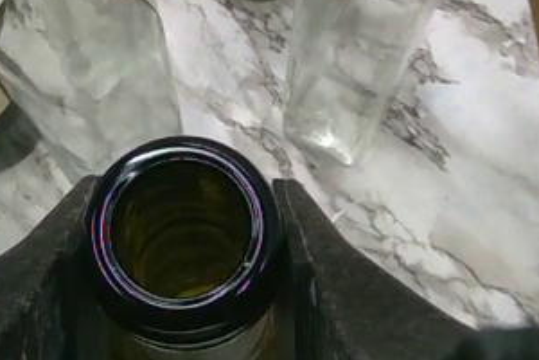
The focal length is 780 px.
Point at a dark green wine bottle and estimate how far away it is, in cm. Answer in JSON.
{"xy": [185, 242], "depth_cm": 13.6}
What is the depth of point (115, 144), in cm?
31.9
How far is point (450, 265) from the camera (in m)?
0.433
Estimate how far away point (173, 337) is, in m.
0.111
